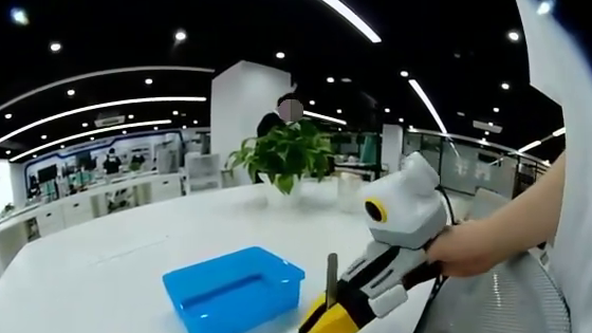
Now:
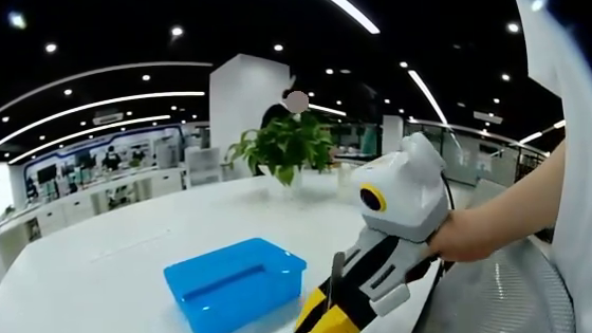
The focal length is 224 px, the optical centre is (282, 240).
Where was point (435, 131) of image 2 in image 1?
[434, 140]
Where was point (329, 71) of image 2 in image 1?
[330, 79]
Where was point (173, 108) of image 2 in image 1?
[175, 113]
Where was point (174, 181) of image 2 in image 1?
[174, 186]
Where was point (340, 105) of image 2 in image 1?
[341, 113]
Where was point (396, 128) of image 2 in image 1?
[396, 137]
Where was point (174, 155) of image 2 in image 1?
[175, 160]
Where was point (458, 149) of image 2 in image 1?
[457, 158]
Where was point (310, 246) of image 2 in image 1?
[308, 255]
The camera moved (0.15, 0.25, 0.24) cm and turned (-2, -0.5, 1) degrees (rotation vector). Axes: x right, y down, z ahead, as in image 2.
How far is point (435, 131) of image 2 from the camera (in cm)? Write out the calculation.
Match in image 1: (434, 140)
Lens distortion: too large to triangulate
Estimated depth ~ 392.2 cm
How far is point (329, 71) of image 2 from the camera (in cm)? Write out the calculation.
Match in image 1: (330, 79)
Lens distortion: too large to triangulate
Estimated depth ~ 326.7 cm
